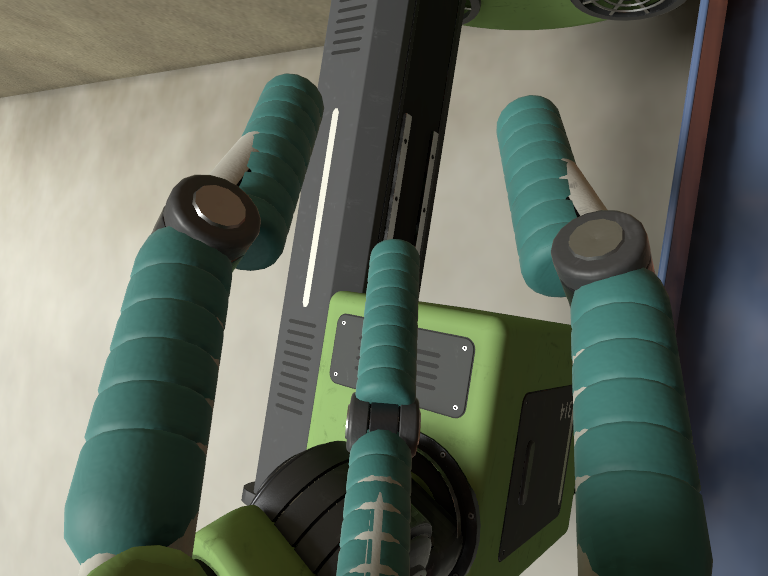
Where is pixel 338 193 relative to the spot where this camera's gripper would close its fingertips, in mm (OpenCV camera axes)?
(-50, -73, 427)

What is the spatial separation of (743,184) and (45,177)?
272.9 centimetres

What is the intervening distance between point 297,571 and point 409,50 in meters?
0.480

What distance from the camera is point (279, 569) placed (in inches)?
11.15

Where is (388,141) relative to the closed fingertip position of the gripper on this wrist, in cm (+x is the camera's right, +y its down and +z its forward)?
(0.0, -12.5, 42.9)

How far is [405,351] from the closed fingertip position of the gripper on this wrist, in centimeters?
3.6

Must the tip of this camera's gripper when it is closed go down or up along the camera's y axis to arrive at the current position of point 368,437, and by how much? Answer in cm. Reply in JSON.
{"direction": "down", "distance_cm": 5.4}

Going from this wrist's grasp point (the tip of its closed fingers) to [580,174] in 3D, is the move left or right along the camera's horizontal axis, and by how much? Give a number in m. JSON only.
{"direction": "right", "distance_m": 0.031}

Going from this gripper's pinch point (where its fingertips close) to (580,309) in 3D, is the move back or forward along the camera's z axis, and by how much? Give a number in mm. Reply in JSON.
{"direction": "back", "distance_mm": 47}

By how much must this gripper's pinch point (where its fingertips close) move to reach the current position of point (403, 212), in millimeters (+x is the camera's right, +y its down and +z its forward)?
(16, -59, 467)

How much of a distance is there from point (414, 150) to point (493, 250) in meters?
0.626

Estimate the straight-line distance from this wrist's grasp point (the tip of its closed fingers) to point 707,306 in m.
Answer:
0.107

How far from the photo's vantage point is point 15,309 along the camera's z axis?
2.418 meters

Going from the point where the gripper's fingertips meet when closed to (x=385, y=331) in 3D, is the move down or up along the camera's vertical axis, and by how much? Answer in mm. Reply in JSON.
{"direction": "down", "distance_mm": 31}

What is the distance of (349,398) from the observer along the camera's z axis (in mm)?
450

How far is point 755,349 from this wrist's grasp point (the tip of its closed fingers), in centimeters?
11.7

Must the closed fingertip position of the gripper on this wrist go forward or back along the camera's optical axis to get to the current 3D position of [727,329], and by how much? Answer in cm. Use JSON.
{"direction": "forward", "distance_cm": 3.9}

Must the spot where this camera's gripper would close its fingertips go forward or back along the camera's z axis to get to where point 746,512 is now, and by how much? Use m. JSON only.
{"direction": "forward", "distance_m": 0.033}

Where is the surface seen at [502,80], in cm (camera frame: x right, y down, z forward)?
(25.7, -45.0, 121.1)

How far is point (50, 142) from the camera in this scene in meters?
2.377
